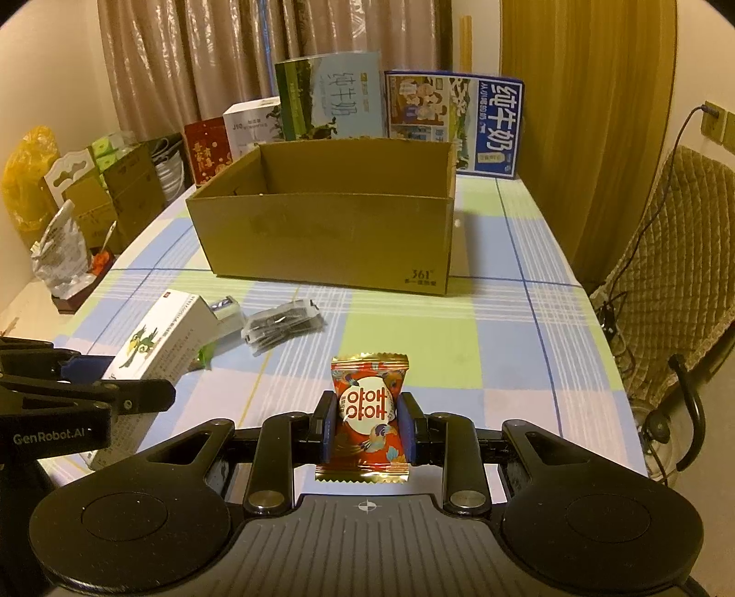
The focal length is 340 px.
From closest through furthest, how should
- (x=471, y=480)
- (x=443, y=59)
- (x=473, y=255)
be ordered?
(x=471, y=480)
(x=473, y=255)
(x=443, y=59)

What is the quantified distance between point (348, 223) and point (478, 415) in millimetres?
234

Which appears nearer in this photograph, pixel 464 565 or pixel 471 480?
pixel 464 565

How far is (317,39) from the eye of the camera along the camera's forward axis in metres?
1.11

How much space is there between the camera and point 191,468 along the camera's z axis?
6.3 centimetres

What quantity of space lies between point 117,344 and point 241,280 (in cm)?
20.2

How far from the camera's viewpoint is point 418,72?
53.5 centimetres

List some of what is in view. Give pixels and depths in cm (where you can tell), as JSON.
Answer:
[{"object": "red candy packet", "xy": [369, 409], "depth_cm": 13.0}, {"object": "quilted chair", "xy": [680, 257]}, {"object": "box", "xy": [159, 342], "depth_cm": 16.9}, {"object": "small dark-filled bag", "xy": [280, 324], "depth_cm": 36.0}]

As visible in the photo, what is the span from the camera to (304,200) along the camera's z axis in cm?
34.8

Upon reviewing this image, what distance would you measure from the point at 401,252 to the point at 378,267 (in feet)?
0.12

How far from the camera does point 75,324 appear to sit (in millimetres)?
412

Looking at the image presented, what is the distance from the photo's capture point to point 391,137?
2.111ft

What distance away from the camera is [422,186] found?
514 mm

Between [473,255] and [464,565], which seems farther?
[473,255]

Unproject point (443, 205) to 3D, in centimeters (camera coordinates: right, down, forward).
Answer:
(7.5, -11.1, 32.0)

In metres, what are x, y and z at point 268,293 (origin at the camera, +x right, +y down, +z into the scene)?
(-0.128, -0.032, 0.434)

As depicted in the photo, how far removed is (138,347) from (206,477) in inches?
5.71

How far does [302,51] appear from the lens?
1.17m
